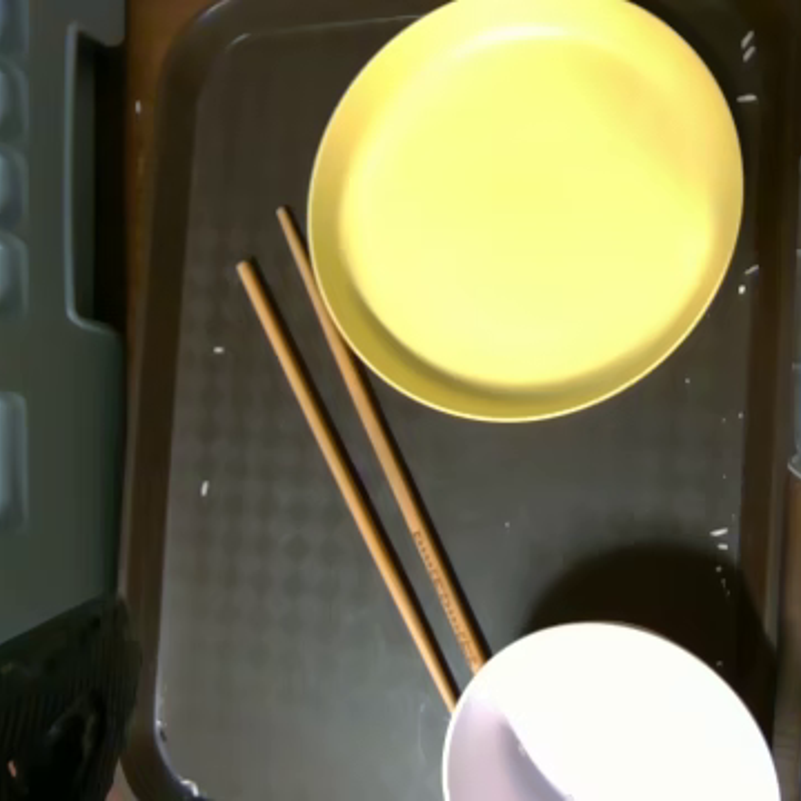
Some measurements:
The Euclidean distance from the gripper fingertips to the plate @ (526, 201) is 25.4 centimeters.
